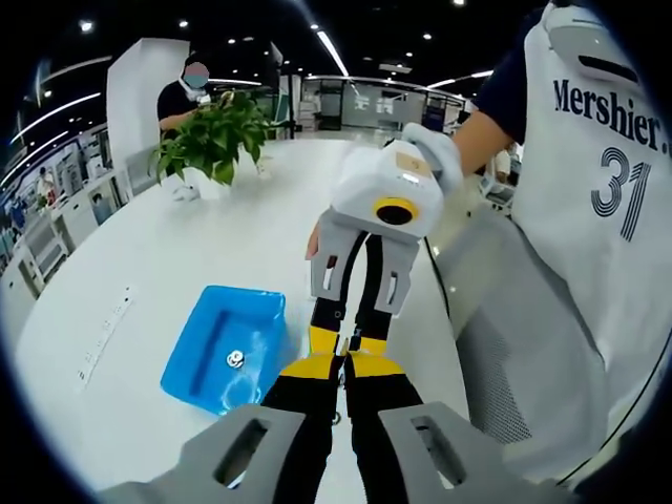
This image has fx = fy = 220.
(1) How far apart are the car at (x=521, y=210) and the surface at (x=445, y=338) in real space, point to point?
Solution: I can't see the car here.
(2) Find any container. Give the pixel, then the depth in m.
Solution: (x=211, y=362), 0.228 meters
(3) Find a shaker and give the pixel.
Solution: I can't see the shaker here.
(4) Find a potted plant. Give the pixel, then the depth in m.
Solution: (x=215, y=138), 0.443 meters
